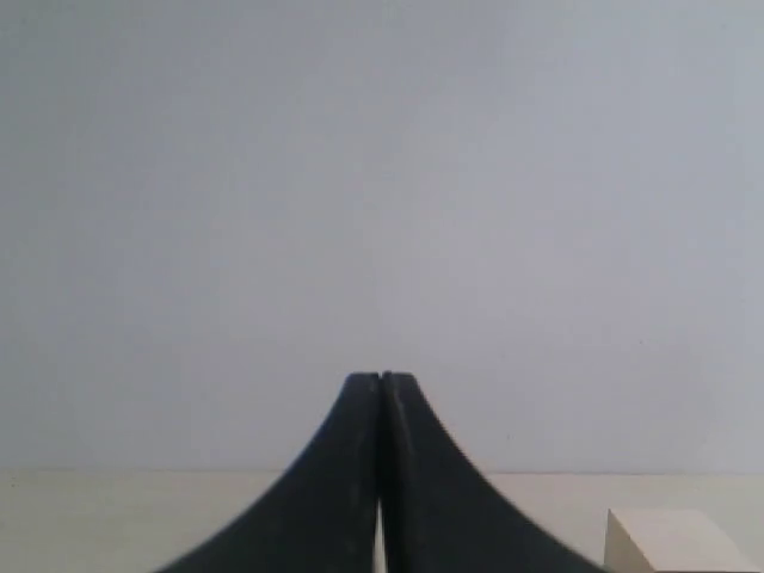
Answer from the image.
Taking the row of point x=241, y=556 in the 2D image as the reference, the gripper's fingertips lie above it.
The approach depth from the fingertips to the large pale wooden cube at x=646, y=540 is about 0.245 meters.
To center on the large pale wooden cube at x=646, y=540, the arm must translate right.
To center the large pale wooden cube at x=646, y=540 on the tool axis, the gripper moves 0.200 meters to the right and 0.284 meters down.
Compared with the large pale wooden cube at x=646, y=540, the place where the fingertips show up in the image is higher.
